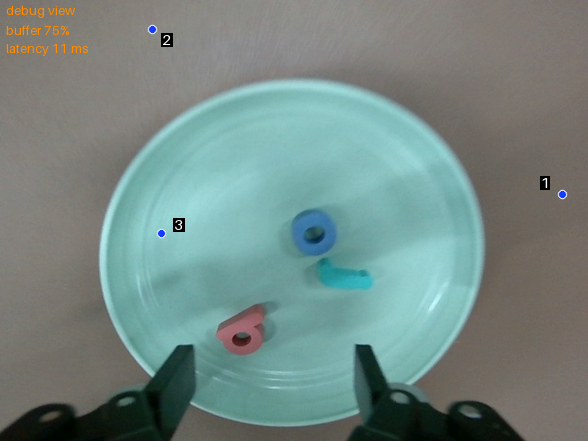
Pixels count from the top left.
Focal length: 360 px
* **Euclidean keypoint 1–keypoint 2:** 0.238 m
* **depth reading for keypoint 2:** 0.163 m
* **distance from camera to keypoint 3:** 0.181 m
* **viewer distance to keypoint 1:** 0.207 m
